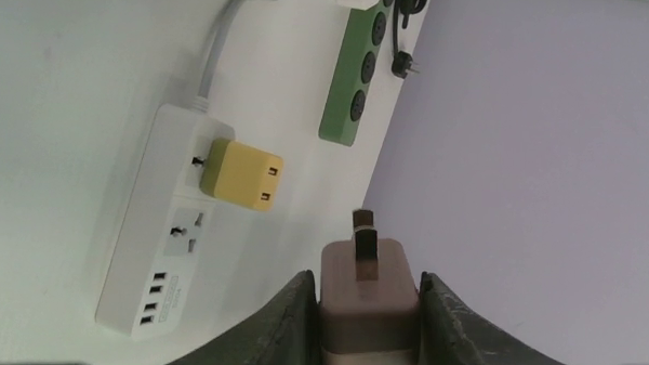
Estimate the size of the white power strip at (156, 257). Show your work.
Actual size ≈ 15.4 cm
Edges: (132, 337), (201, 113)
Apparent size = √((201 - 132)² + (337 - 113)²) = 234 px
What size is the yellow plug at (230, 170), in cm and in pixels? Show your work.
Actual size ≈ 5.1 cm
Edges: (205, 162), (277, 186)
Apparent size = √((277 - 205)² + (186 - 162)²) = 76 px
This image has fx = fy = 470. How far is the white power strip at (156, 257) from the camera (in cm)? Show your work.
Distance = focal length × actual size / apparent size = 470 × 15.4 / 234 = 30.9 cm
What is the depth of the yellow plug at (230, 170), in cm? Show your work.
Distance = focal length × actual size / apparent size = 470 × 5.1 / 76 = 31.5 cm
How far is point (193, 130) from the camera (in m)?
0.299
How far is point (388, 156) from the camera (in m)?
0.822
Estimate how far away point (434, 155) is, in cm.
80.2
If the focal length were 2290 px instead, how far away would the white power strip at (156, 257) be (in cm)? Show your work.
Distance = focal length × actual size / apparent size = 2290 × 15.4 / 234 = 150.7 cm
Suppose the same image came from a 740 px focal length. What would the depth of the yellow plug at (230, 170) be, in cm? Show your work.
Distance = focal length × actual size / apparent size = 740 × 5.1 / 76 = 49.7 cm
